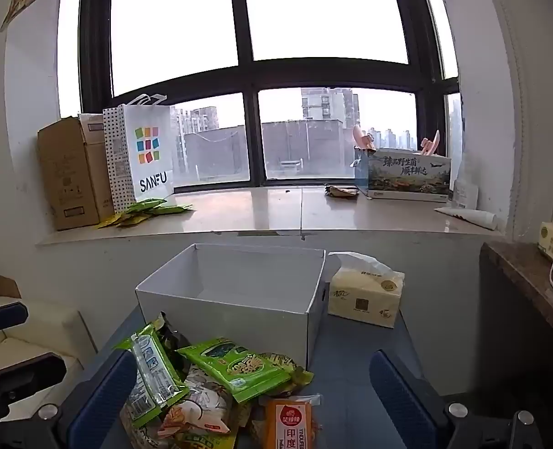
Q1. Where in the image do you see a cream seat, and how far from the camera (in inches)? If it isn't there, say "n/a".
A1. (27, 342), 28.5in

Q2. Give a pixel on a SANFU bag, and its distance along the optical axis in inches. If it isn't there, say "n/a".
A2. (146, 160), 37.8in

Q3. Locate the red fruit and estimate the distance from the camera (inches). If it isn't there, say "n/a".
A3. n/a

